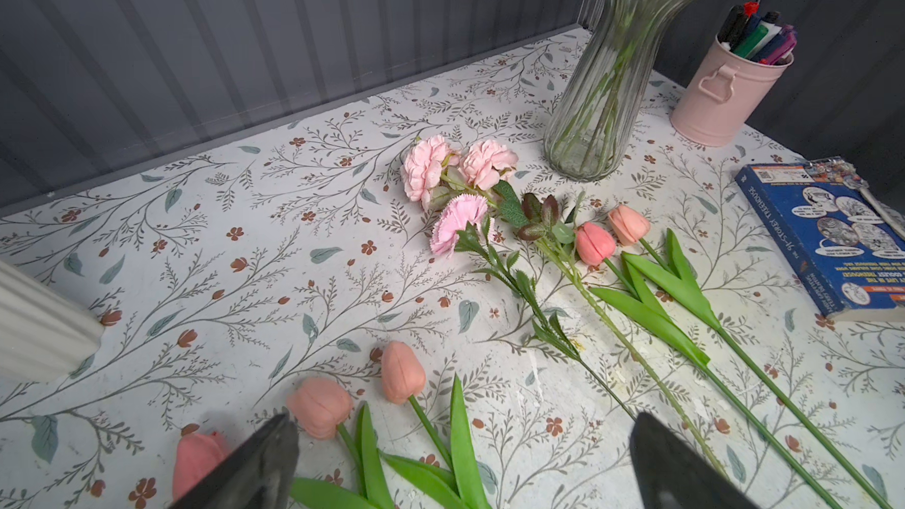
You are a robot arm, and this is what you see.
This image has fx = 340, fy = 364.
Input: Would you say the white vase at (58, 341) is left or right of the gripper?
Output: Left.
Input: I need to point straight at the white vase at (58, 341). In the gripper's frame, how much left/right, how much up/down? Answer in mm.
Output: Left: 303 millimetres, then down: 95 millimetres.
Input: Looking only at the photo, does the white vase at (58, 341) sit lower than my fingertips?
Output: No.
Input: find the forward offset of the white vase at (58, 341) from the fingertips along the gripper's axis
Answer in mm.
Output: 134 millimetres.
